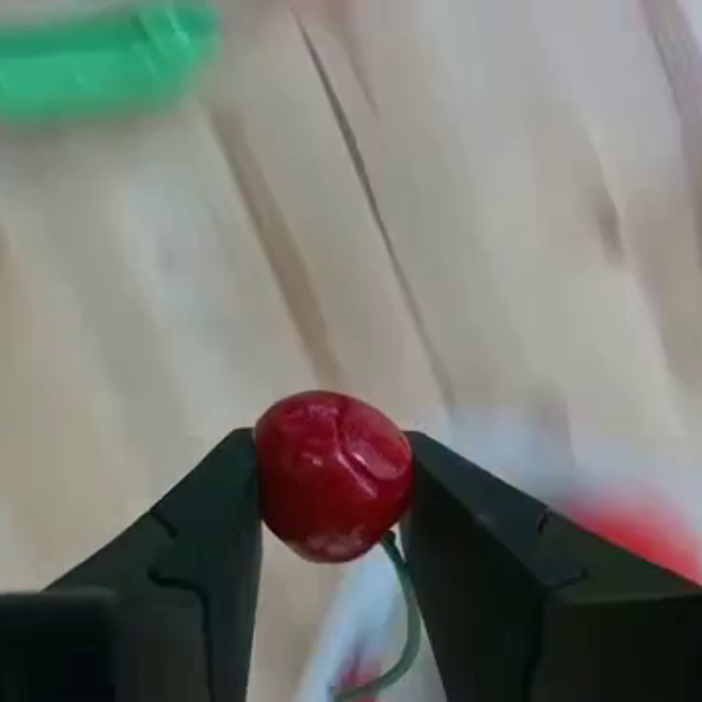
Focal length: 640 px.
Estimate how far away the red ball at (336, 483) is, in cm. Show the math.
Actual span ≈ 2.4 cm
Edges: (327, 393), (344, 560)
Span in the image = √((344 - 327)² + (560 - 393)²) = 168 px
Depth = focal length · actual span / span in the image = 640 · 2.4 / 168 = 9.1 cm
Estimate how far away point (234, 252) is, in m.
0.240
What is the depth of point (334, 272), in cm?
24.2
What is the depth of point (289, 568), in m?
0.260
